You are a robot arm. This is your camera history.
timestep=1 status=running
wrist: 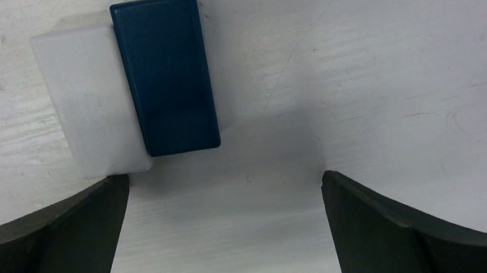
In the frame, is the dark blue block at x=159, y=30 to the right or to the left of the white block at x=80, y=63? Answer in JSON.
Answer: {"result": "right"}
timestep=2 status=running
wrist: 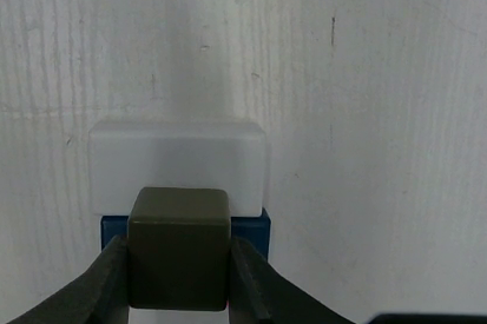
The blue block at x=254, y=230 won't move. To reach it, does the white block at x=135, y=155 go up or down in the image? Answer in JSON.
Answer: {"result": "down"}
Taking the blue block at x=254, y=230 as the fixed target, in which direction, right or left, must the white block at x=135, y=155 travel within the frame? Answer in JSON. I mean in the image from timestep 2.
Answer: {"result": "right"}
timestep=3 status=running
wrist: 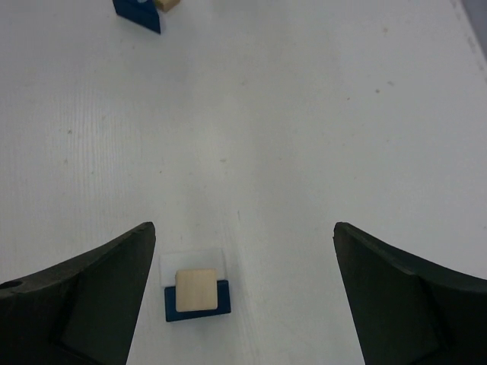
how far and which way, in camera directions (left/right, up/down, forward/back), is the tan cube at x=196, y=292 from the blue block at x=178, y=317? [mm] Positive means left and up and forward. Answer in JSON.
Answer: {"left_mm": -25, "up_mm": 40, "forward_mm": -50}
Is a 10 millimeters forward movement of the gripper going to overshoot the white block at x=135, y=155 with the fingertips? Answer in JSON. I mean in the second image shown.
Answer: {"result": false}
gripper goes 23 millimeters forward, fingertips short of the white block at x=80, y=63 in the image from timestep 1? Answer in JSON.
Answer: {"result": false}
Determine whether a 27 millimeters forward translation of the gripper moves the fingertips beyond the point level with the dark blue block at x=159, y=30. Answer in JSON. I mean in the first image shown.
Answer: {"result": true}
